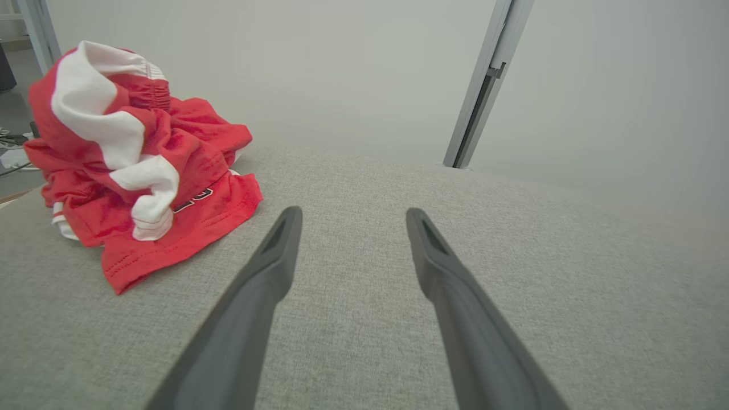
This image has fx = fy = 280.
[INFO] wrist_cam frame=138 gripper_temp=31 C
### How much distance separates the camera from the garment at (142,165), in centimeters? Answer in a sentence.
In camera coordinates, the garment at (142,165) has a depth of 19.0 centimeters.

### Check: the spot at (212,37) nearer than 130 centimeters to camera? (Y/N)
Y

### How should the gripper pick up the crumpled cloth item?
Pinch a raised fold gently and lift slowly so the fabric doesn't slip or snag.

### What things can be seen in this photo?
A crumpled piece of clothing, two gripper fingers, a fabric-like surface and a pale panel behind it with a metal strip.

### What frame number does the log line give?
Frame 138

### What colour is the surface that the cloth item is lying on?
The surface is grey.

